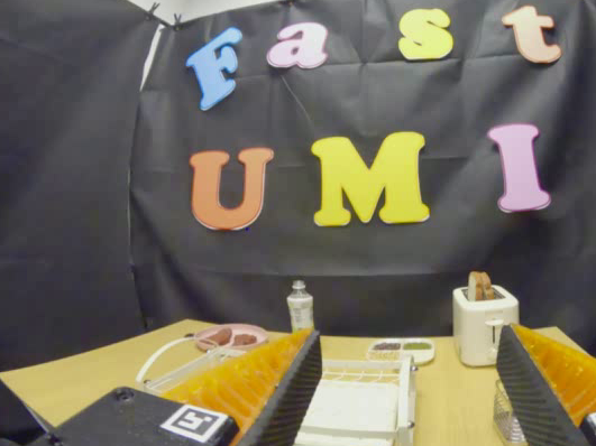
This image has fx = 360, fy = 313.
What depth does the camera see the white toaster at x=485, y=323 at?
approx. 62.4 cm
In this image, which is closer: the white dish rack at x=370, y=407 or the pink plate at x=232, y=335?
the white dish rack
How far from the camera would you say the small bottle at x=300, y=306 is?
approx. 83.9 cm
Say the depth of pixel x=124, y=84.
approx. 119.3 cm
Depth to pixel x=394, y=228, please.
approx. 96.9 cm
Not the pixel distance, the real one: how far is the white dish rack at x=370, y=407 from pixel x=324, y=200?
approx. 67.9 cm
